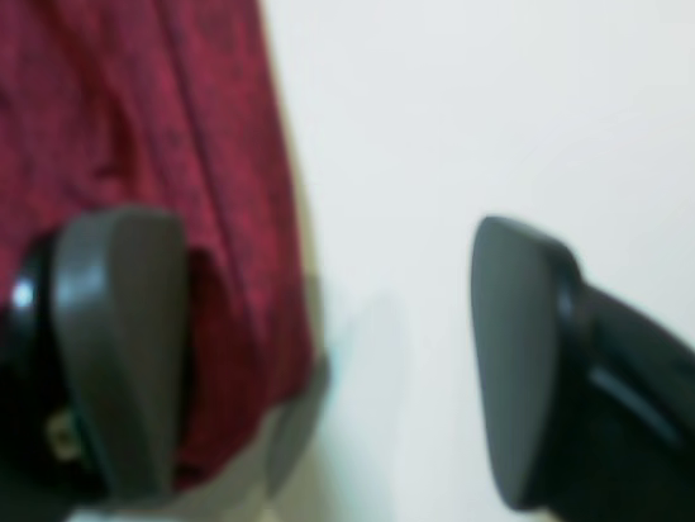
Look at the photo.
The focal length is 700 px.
> How far is it from the surface at x=352, y=305 over to the surface at x=639, y=513?
2.7 inches
> At what distance from the camera does the surface at x=352, y=305 appear?
5.2 inches
> What's the depth to the surface at x=24, y=138?
4.7 inches
> Between the surface at x=633, y=138 and the surface at x=674, y=51, what's the distance?
0.8 inches
> Guess how far the surface at x=234, y=6 is from the lens.
4.9 inches
